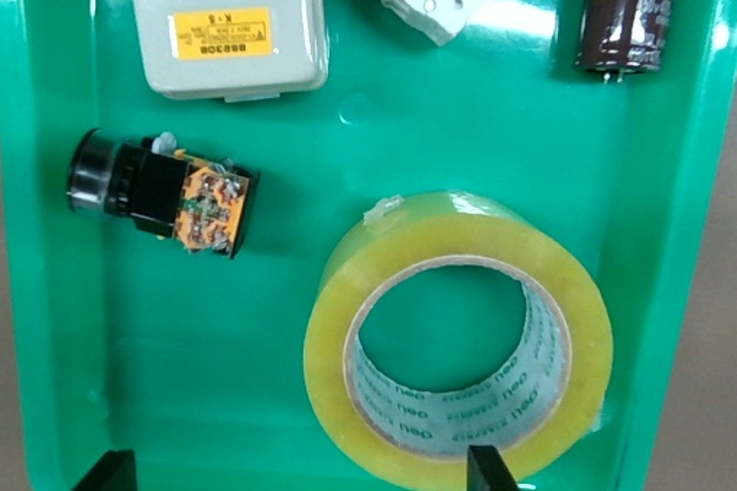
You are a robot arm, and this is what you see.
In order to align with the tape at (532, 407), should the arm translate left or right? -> right
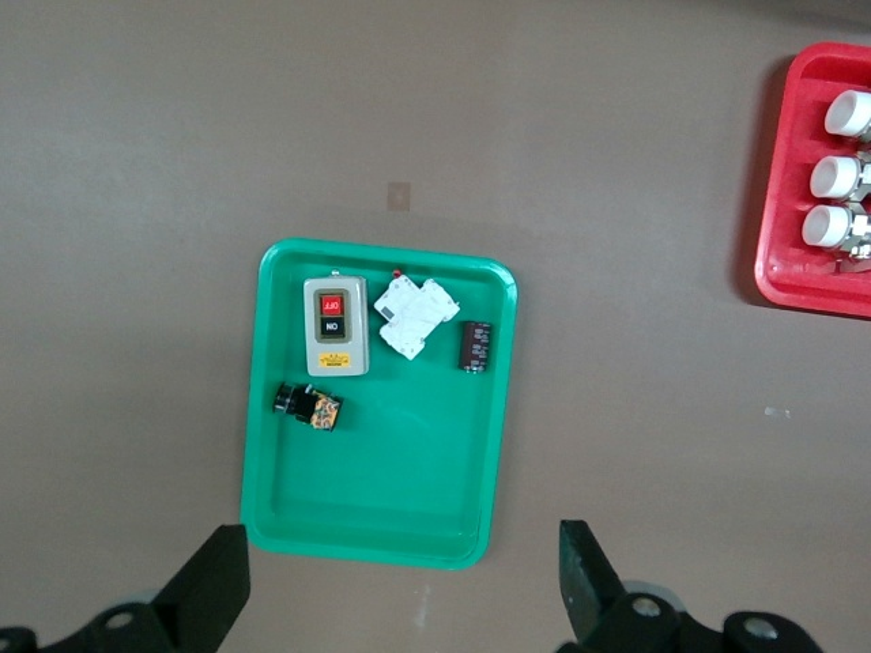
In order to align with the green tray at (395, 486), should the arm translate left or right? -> left
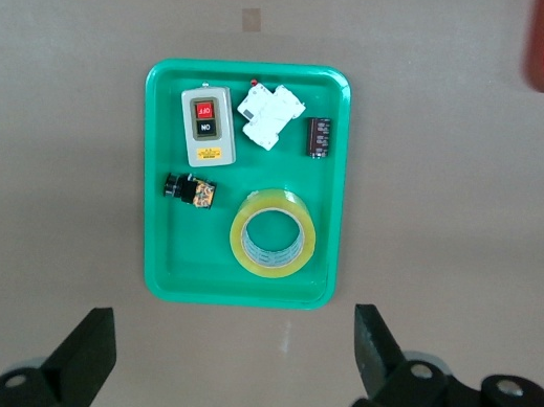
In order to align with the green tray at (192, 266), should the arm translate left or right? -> left
